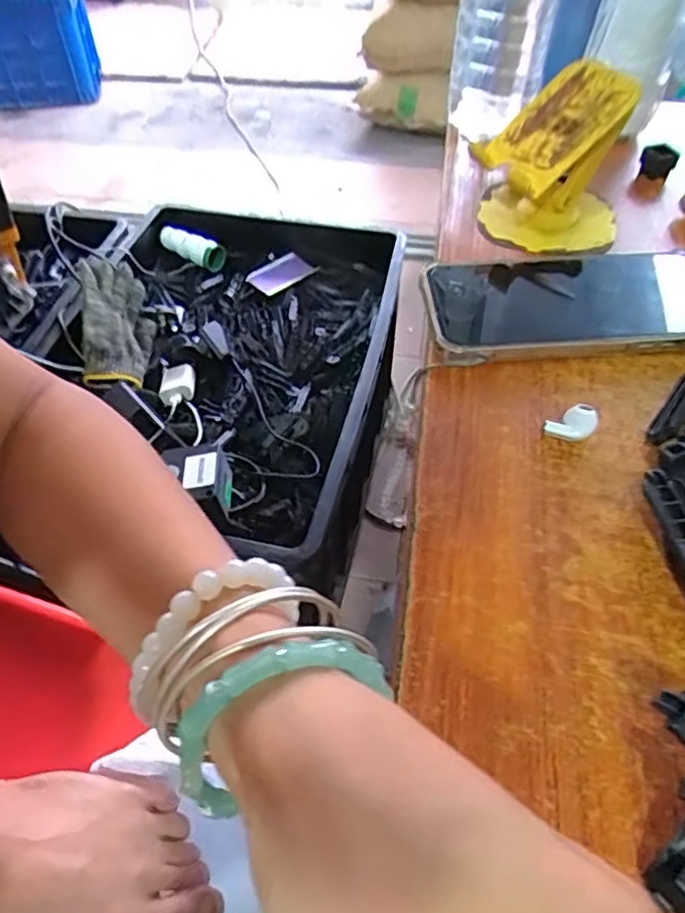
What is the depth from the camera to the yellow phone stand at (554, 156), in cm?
40.4
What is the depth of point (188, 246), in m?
0.987
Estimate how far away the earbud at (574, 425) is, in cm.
30.3
